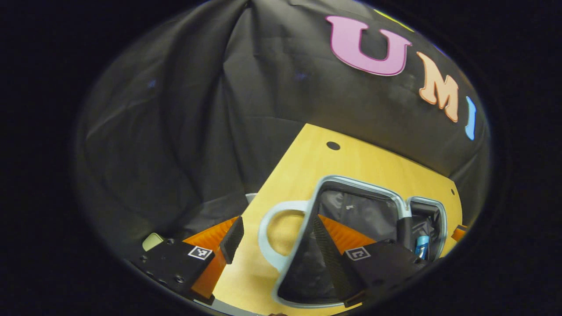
What's the range from the camera to the point at (350,203)? [m] Reply in plain English.
Answer:
The point at (350,203) sits 0.255 m from the camera.
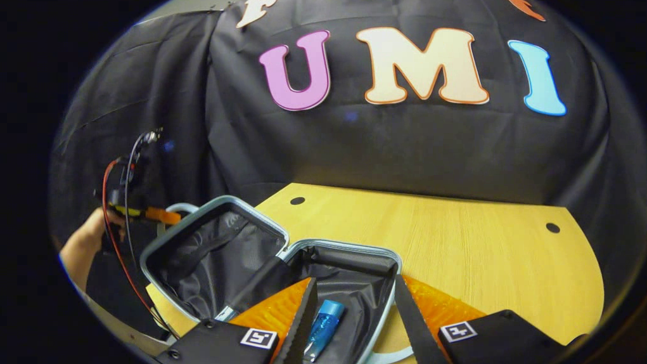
What's the range from the camera to the pale blue suitcase located at (352,253)? [m] Reply in plain English.
Answer:
The pale blue suitcase located at (352,253) sits 0.357 m from the camera.
